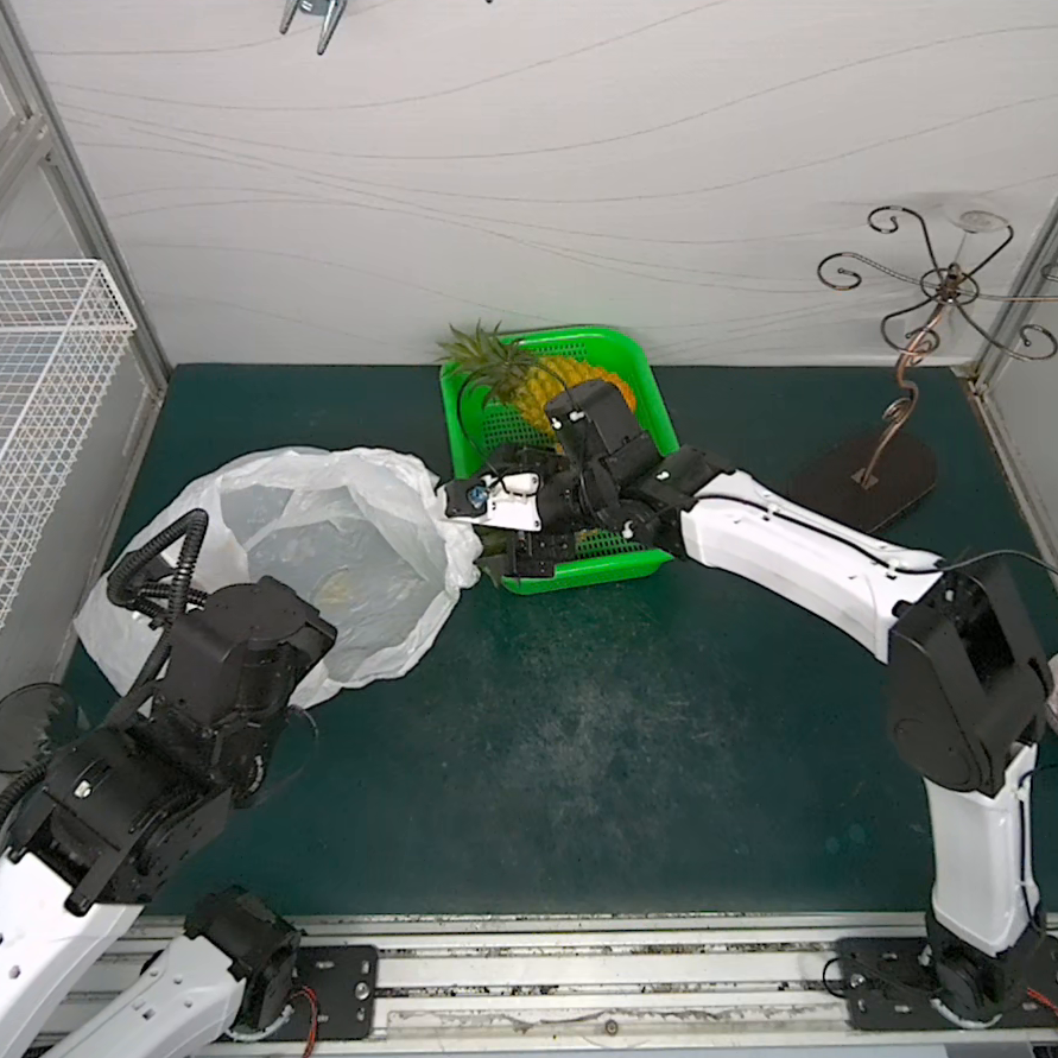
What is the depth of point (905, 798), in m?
0.86
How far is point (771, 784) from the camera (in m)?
0.88
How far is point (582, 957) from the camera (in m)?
0.78
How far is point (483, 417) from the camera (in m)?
1.11
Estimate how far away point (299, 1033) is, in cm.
72.4
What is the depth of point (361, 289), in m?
1.16
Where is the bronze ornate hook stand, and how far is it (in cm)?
(889, 464), 107.2 cm
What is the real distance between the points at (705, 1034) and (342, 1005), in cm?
31.0
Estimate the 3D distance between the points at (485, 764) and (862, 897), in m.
0.38
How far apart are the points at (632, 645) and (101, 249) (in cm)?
79.9
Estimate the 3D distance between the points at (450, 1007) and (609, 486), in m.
0.47
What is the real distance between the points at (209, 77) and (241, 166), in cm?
11.0
